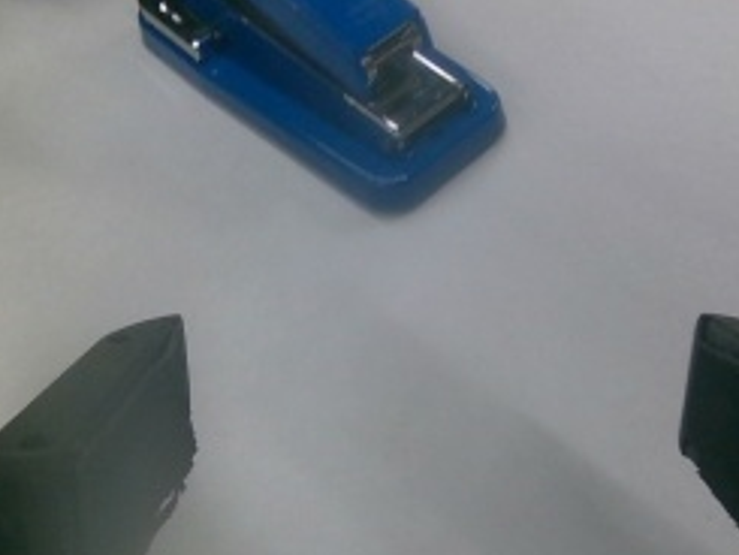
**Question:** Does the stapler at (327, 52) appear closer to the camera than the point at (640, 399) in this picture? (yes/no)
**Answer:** no

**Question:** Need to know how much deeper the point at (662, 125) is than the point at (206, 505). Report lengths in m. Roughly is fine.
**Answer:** Approximately 0.04 m.

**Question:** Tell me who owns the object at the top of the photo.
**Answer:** Can't tell from the photo.

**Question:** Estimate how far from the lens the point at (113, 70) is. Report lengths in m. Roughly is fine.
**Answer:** Roughly 0.23 m.

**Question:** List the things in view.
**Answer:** A stapler, two dark gripper fingers, a pale surface.

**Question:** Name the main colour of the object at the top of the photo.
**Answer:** Blue.

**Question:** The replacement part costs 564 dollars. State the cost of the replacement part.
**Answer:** The replacement part costs 564 dollars.

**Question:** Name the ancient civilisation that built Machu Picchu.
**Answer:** The Inca.

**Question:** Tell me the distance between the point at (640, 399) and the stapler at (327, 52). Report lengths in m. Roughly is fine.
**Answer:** About 0.11 m, straight-line.

